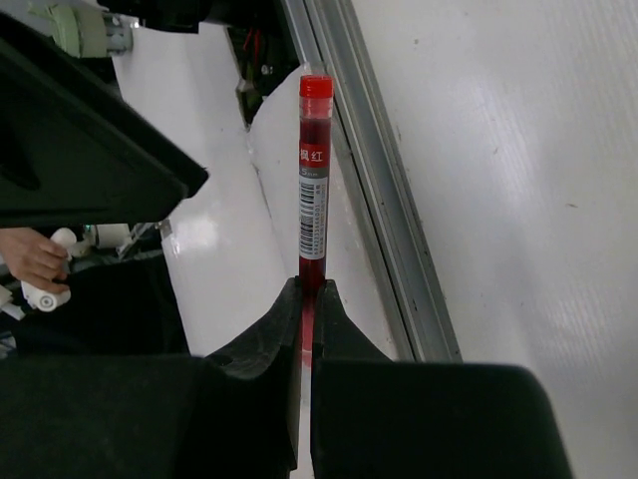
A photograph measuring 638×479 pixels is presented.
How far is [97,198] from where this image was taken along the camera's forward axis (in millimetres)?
104

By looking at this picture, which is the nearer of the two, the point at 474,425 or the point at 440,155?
the point at 474,425

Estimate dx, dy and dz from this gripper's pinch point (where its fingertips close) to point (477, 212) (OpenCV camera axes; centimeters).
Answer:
(11.2, -3.7, 12.8)

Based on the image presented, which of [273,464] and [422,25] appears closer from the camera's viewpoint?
[273,464]

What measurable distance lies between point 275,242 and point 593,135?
1.156 ft

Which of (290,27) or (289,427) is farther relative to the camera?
(290,27)

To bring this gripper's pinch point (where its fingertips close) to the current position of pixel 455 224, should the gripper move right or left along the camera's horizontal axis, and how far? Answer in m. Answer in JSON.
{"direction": "right", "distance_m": 0.101}

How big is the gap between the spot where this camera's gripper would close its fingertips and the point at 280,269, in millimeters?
345

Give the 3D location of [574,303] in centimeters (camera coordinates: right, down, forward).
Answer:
(15.2, 4.1, 23.9)

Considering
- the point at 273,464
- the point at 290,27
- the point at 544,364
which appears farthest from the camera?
the point at 290,27

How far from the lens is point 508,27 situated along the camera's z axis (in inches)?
9.43

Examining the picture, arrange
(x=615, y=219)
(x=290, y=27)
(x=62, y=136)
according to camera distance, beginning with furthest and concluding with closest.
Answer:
(x=290, y=27), (x=615, y=219), (x=62, y=136)

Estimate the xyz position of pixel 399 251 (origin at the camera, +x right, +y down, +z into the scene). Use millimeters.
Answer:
(62, 13, 339)

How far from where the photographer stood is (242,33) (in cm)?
45.2

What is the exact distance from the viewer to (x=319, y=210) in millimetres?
127

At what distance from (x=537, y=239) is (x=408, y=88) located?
5.82 inches

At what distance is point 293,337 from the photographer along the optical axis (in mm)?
90

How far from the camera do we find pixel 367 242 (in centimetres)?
36.2

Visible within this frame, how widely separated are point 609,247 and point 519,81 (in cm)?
11.2

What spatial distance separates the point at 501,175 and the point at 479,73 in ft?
0.227

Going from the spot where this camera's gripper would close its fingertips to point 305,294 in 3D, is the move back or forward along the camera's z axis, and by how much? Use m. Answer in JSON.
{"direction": "back", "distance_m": 0.024}

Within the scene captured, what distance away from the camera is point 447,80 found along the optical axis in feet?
0.908

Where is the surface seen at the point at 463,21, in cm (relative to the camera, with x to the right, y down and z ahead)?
(9.1, -14.5, 26.0)

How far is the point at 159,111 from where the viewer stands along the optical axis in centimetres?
70.8

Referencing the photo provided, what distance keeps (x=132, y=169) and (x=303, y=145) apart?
0.048 metres

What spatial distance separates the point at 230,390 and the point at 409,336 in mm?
327

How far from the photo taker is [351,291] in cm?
38.7
